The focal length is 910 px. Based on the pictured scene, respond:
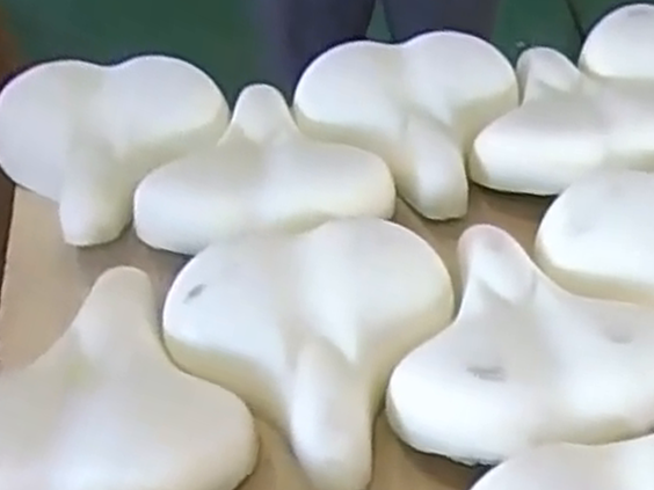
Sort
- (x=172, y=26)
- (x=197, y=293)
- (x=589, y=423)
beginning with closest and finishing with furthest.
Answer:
1. (x=589, y=423)
2. (x=197, y=293)
3. (x=172, y=26)

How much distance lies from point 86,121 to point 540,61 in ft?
1.630

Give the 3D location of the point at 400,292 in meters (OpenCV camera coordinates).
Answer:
(0.062, 0.040, 0.759)

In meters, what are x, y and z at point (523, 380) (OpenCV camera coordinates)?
(0.147, 0.101, 0.669)

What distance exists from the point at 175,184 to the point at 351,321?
0.848 ft

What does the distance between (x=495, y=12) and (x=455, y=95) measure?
584 mm

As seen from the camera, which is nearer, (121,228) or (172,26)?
(121,228)

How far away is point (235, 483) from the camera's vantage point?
2.267 feet

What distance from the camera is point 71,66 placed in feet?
3.293

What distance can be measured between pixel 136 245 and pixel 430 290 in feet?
1.034

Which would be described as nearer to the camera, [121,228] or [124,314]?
[124,314]

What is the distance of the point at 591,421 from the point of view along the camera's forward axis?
2.172ft

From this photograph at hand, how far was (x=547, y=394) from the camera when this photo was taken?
2.172ft

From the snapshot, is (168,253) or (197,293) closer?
(197,293)

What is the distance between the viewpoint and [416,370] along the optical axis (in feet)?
2.276

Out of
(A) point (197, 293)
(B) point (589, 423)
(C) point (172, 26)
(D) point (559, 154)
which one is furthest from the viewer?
(C) point (172, 26)

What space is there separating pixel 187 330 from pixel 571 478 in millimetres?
335

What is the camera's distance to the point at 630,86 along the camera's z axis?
950 mm

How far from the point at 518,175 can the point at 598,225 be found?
134 millimetres

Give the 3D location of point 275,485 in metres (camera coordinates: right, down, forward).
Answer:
(-0.041, 0.193, 0.726)

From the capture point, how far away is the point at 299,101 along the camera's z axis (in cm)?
99.4

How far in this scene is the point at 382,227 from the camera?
0.795m

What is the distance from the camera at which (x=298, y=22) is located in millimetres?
1481
